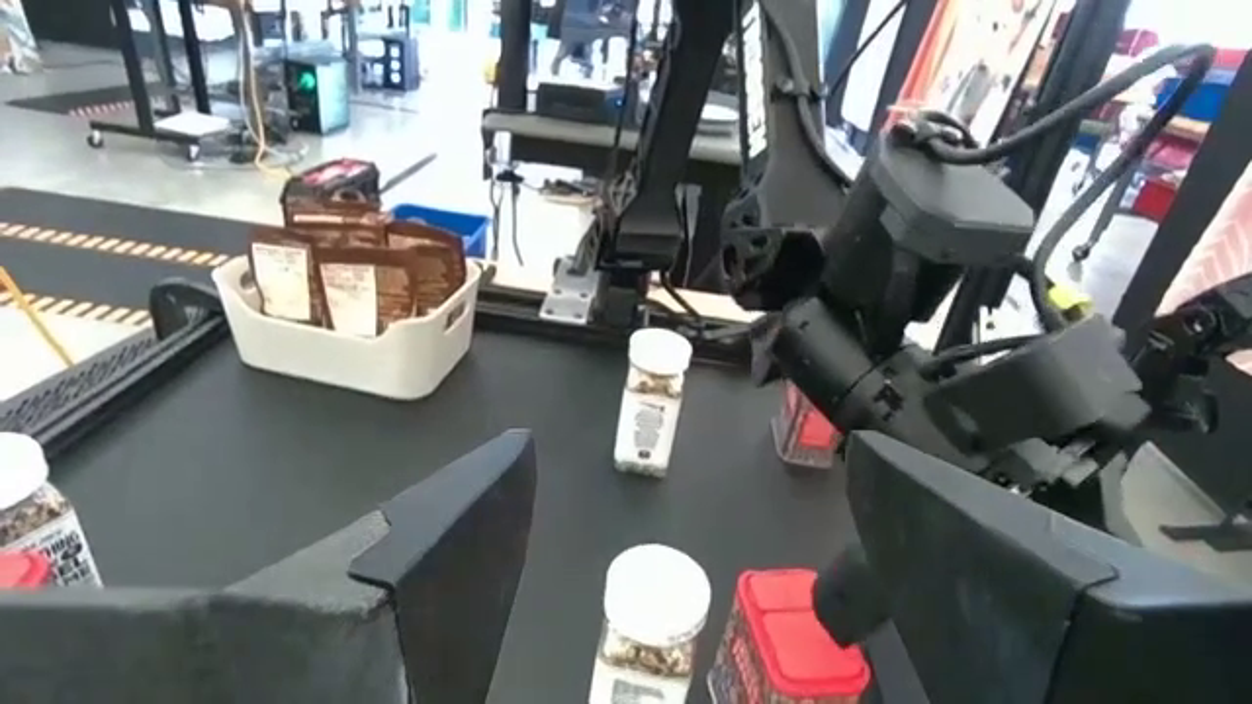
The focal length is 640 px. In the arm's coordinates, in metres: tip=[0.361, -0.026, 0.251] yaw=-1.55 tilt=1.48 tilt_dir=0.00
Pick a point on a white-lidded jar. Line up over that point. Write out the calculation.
White-lidded jar: at (658, 345)
Spot straight below the gripper: below the picture
Error right in the picture ≈ 0.027 m
Error up in the picture ≈ 0.337 m
Picture right, in the arm's axes = (cos(yaw), sin(yaw)) = (cos(-1.55), sin(-1.55)) = (0.021, -1.000)
Picture up, in the arm's axes = (-sin(yaw), cos(yaw)) = (1.000, 0.021)
Move = error right × picture right + error up × picture up = 0.027 × (0.021, -1.000) + 0.337 × (1.000, 0.021) = (0.338, -0.020) m
Goal = tip + move = (0.361, -0.026) + (0.338, -0.020) = (0.699, -0.046) m
Distance to move = √(0.338² + (-0.020)²) = 0.339 m
Lined up to begin with (within 0.02 m)? 0.339 ≥ 0.02, so no
